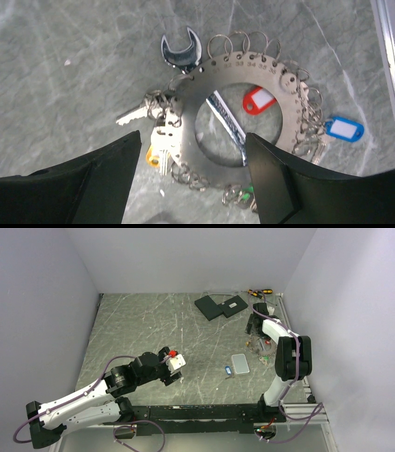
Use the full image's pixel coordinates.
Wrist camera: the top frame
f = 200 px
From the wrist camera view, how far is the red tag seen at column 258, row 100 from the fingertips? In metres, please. Approximately 0.079 m
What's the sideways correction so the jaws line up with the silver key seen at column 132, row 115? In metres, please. Left: 0.058 m
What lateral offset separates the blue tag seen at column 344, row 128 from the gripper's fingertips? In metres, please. Right: 0.158 m
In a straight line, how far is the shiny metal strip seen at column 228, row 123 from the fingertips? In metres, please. Approximately 0.060 m
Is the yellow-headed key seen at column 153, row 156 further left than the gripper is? Yes
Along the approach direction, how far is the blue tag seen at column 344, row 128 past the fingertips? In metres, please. Approximately 0.041 m
